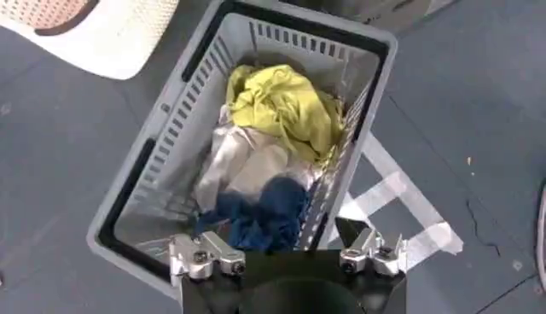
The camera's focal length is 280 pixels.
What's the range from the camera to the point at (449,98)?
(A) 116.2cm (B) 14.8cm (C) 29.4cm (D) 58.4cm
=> (D) 58.4cm
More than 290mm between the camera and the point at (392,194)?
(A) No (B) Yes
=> (B) Yes
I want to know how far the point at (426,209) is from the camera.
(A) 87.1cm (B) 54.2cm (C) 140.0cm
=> (B) 54.2cm
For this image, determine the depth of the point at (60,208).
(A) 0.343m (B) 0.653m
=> (B) 0.653m
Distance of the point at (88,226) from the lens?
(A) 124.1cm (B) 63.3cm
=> (B) 63.3cm
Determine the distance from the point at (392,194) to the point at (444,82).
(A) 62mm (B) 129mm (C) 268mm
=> (C) 268mm
